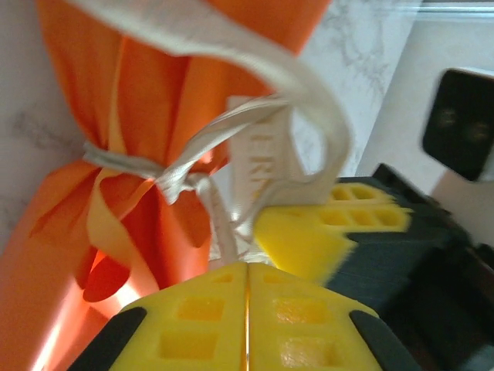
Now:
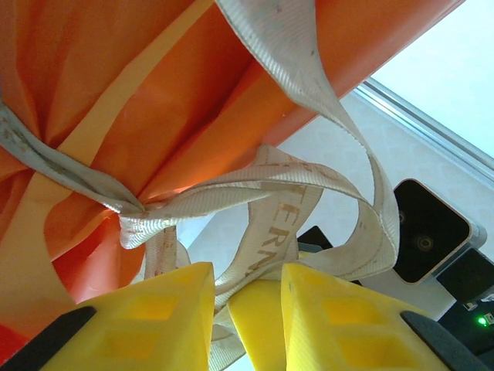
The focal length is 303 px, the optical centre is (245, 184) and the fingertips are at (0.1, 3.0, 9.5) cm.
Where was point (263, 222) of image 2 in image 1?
[241, 155]
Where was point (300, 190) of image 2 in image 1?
[266, 120]
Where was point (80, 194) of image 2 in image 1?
[128, 173]
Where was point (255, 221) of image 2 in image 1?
[234, 156]
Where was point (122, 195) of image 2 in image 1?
[151, 167]
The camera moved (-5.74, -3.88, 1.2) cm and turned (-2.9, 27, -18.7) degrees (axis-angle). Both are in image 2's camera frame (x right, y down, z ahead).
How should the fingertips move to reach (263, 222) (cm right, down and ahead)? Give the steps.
Same point in image 1: (241, 155)
Lens distortion: small
Without the rotation = (241, 155) rotated by (2.9, -27, 18.7) degrees = (102, 110)
Disparity in x = 102 − 263 = -161 px
Pixels from centre = 102 − 245 = -143 px
Depth = (focal length × move right − pixels from centre × move ahead) ÷ disparity = (303 × (-5.74) − (-143) × 1.2) ÷ (-161) = (-1739.22 − (-171.6)) ÷ (-161) = -1567.62 ÷ (-161) = 9.7 cm
Right of the camera = (x − centre x) × depth ÷ focal length = (263 − 245) × 9.7 ÷ 303 = 0.6 cm
Down from the camera = (y − centre y) × depth ÷ focal length = (222 − 184) × 9.7 ÷ 303 = 1.2 cm
Offset = (right, down, depth) − fingertips = (0.6, 1.2, 9.7) − (0.1, 3.0, 9.5) = (0.5, -1.8, 0.2) cm
If I closed now, would that point be between the fingertips? maybe
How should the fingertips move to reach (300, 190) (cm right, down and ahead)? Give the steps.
Same point in image 1: (266, 120)
Lens distortion: small
Without the rotation = (266, 120) rotated by (2.9, -27, 18.7) degrees = (143, 85)
Disparity in x = 143 − 300 = -157 px
Pixels from centre = 143 − 245 = -102 px
Depth = (focal length × move right − pixels from centre × move ahead) ÷ disparity = (303 × (-5.74) − (-102) × 1.2) ÷ (-157) = (-1739.22 − (-122.4)) ÷ (-157) = -1616.82 ÷ (-157) = 10.3 cm
Right of the camera = (x − centre x) × depth ÷ focal length = (300 − 245) × 10.3 ÷ 303 = 1.9 cm
Down from the camera = (y − centre y) × depth ÷ focal length = (190 − 184) × 10.3 ÷ 303 = 0.2 cm
Offset = (right, down, depth) − fingertips = (1.9, 0.2, 10.3) − (0.1, 3.0, 9.5) = (1.8, -2.8, 0.8) cm
If I closed now, would that point be between the fingertips? no
